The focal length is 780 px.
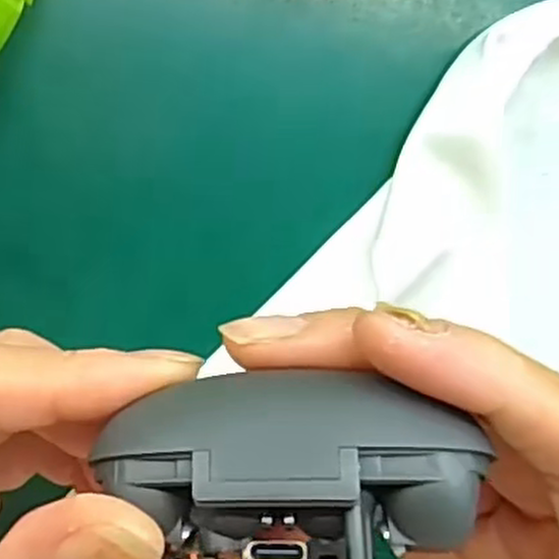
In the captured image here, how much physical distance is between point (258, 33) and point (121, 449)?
127 mm

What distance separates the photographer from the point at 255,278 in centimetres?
21.5

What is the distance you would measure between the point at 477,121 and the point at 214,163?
0.071 metres

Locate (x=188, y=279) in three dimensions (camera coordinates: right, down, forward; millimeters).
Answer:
(-25, 0, 212)

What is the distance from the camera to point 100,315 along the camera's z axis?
8.18 inches

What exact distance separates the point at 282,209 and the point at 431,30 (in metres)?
0.065

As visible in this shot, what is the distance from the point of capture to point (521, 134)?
23.0 centimetres

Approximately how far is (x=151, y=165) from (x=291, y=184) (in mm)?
39

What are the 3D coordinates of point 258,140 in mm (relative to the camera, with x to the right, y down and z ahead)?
(-6, -39, 215)

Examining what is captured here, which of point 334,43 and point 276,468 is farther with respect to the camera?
point 334,43

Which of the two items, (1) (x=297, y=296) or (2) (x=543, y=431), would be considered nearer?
(2) (x=543, y=431)

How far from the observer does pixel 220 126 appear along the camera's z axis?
0.698 ft

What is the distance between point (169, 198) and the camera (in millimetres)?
212

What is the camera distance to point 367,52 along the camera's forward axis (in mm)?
218

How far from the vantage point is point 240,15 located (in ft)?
0.688

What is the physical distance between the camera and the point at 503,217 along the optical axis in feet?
0.735

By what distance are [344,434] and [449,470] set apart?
1.7 centimetres

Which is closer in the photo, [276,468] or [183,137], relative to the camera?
[276,468]

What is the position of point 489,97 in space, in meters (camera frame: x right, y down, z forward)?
(0.055, -0.049, 0.216)

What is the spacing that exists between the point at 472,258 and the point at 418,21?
67 millimetres

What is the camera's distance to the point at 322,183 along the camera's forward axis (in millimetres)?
219
